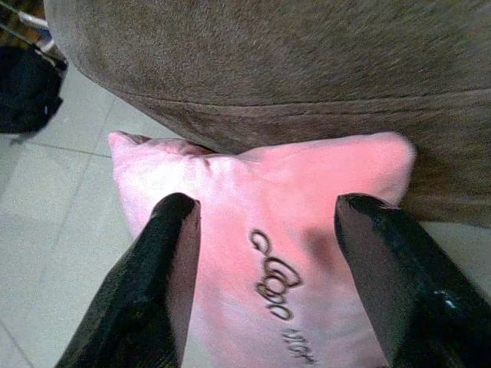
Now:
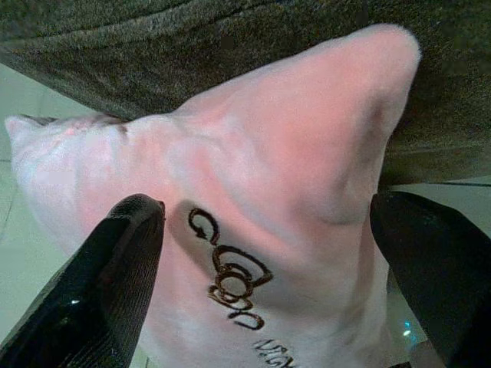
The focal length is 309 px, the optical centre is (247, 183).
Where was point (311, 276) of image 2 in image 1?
[330, 282]
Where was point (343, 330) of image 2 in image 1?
[349, 325]
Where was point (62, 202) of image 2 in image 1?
hidden
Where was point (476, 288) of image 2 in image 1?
on the gripper
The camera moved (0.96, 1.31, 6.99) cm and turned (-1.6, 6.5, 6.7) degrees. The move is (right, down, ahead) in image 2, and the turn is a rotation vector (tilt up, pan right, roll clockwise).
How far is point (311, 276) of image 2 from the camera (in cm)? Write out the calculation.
Match in image 1: (330, 282)
Lens distortion: small
With the camera's turn undone = (330, 282) rotated by (1.6, -6.5, -6.7) degrees = (303, 262)
Parallax in y = 262 - 276 = -14 px
Pixels from centre = 262 - 183 = 79 px
Depth = (focal length * move down - pixels from centre * move ahead) / parallax = (309 * 1.31 - 79 * 6.99) / (-14) = (404.79 - 552.21) / (-14) = -147.42 / (-14) = 10.5 cm
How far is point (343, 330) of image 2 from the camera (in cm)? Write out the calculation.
Match in image 1: (349, 325)
Lens distortion: small
With the camera's turn undone = (349, 325) rotated by (1.6, -6.5, -6.7) degrees = (325, 300)
Parallax in y = 300 - 330 = -30 px
Pixels from centre = 300 - 183 = 117 px
Depth = (focal length * move down - pixels from centre * move ahead) / parallax = (309 * 1.31 - 117 * 6.99) / (-30) = (404.79 - 817.83) / (-30) = -413.04 / (-30) = 13.8 cm
